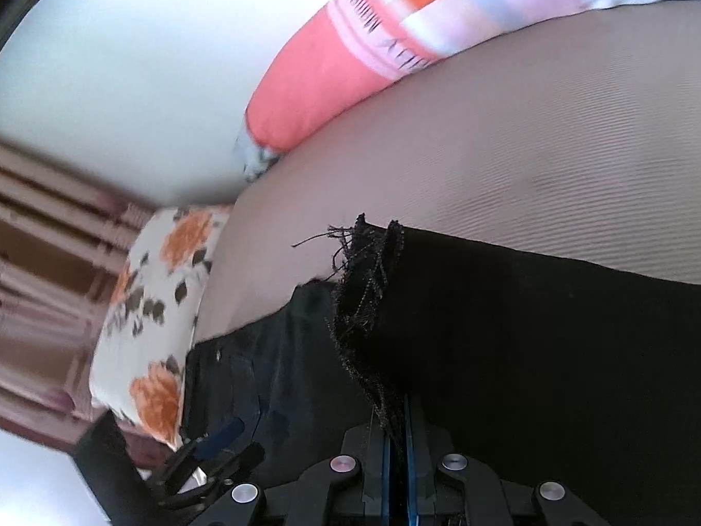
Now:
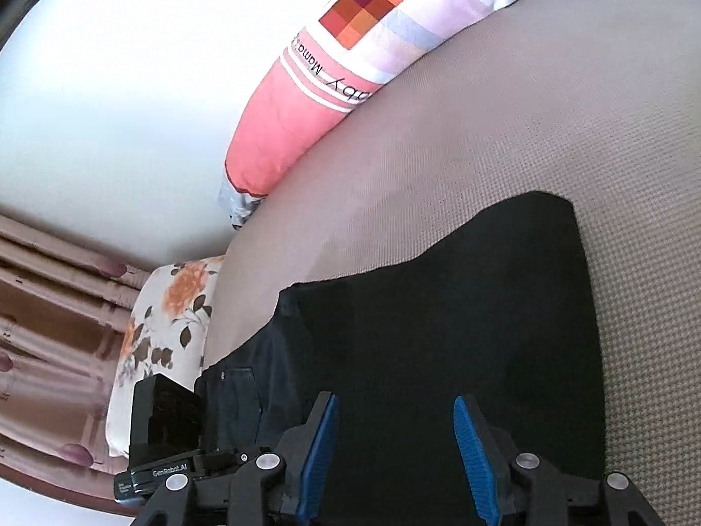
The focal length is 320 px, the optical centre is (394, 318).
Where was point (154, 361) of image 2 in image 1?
[145, 314]
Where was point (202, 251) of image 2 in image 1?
[208, 196]
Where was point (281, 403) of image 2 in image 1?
[285, 412]
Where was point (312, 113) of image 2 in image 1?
[355, 73]
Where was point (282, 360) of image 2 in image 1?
[290, 365]
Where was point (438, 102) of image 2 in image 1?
[520, 99]
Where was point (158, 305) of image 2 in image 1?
[156, 253]
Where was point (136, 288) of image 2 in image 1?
[135, 229]
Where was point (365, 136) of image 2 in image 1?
[418, 113]
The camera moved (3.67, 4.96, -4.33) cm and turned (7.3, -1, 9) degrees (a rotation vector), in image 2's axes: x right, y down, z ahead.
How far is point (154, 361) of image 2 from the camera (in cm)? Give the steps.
Same point in image 1: (145, 314)
Lens distortion: too large to triangulate
Depth ~ 64.6 cm
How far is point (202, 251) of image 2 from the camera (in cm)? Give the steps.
Same point in image 1: (208, 196)
Lens distortion: too large to triangulate
Depth ~ 93.3 cm
